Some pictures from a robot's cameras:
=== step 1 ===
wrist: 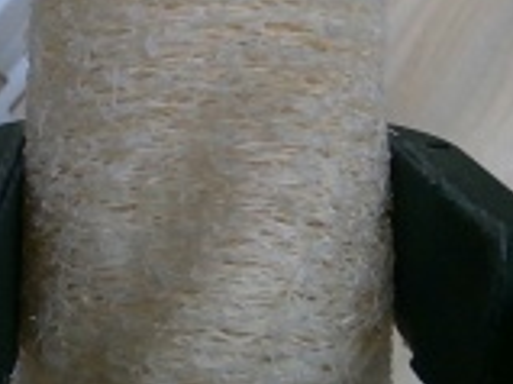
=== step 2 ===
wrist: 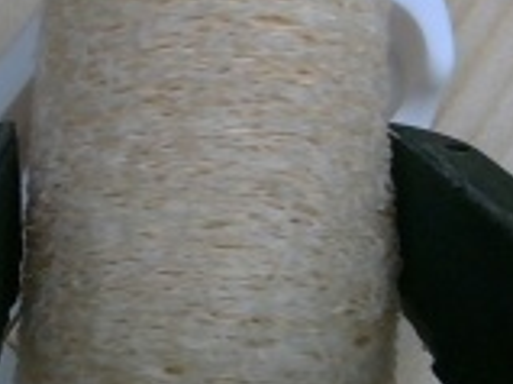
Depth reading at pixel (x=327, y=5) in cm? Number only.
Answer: 7.2
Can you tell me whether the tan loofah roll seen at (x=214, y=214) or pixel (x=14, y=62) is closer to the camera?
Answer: tan loofah roll seen at (x=214, y=214)
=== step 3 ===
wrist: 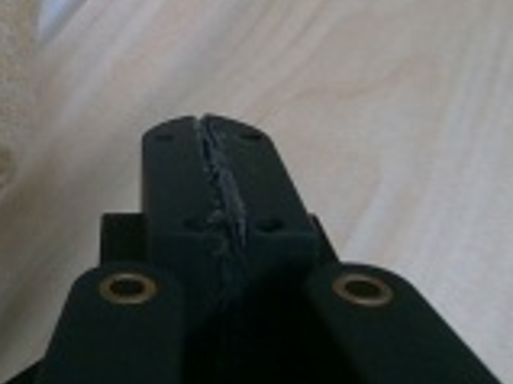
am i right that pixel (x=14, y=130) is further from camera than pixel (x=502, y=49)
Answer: nope
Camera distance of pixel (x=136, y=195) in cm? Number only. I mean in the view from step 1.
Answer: 6.5
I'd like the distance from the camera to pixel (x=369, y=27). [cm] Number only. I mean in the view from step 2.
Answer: 7.7
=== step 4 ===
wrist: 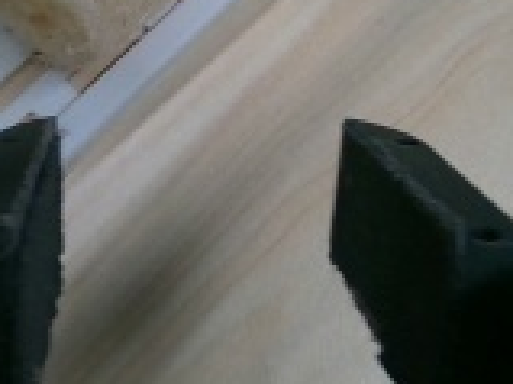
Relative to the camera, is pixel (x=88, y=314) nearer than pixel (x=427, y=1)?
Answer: yep
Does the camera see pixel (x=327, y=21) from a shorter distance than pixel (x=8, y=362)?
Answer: nope
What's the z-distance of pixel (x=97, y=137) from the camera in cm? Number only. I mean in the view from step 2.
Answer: 6.7
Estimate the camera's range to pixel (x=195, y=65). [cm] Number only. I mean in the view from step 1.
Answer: 6.5
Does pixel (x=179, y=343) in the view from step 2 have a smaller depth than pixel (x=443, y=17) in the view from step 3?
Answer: yep
